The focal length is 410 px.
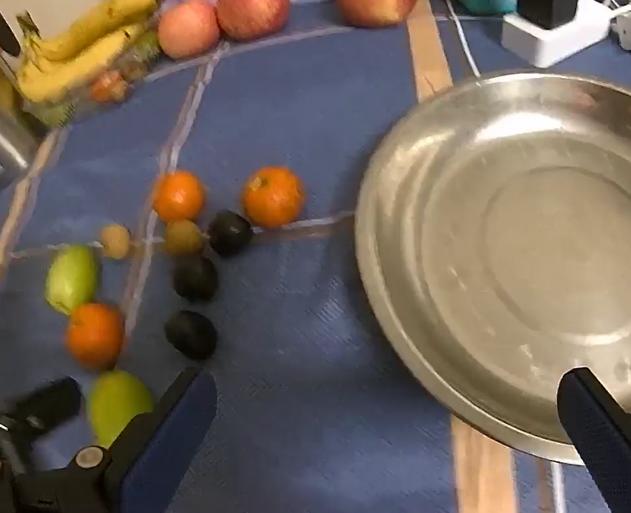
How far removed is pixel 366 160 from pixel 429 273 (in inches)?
3.47

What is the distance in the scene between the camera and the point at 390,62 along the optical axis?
29.3 cm

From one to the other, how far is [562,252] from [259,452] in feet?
0.611

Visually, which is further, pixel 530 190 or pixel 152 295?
pixel 152 295

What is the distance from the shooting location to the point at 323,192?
245 millimetres

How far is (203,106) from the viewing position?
331mm

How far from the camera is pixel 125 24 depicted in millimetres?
369

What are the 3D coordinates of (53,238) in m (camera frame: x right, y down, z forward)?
(-0.238, -0.015, 0.309)

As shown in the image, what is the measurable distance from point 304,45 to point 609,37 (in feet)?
0.968

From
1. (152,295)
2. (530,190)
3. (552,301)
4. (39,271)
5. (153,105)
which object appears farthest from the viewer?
(153,105)

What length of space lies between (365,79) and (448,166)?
112 mm

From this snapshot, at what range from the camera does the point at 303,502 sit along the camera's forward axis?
0.529ft

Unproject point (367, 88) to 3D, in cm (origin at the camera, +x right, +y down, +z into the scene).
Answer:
(3.6, -12.6, 28.3)

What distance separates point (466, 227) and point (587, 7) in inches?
10.24

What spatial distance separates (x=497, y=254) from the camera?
0.196 metres

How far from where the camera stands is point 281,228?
0.790 ft

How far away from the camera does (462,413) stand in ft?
0.444

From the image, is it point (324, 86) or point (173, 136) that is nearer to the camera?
point (324, 86)

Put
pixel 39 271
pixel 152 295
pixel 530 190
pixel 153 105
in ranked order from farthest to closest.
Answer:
pixel 153 105 > pixel 39 271 > pixel 152 295 > pixel 530 190

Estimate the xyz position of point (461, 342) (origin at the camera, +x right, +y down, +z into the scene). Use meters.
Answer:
(0.067, 0.041, 0.178)

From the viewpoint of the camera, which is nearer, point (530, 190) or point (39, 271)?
point (530, 190)

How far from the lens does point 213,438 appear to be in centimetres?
18.9

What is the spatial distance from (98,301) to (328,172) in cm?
18.3
